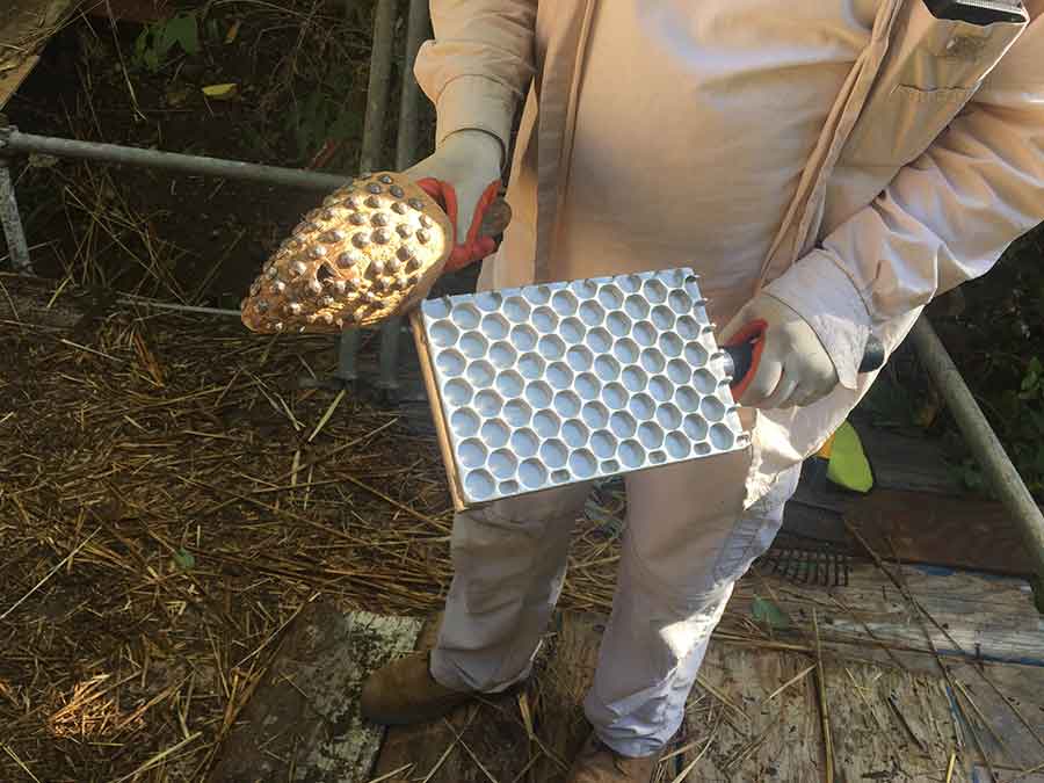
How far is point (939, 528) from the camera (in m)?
1.956
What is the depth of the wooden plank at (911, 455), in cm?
210.7
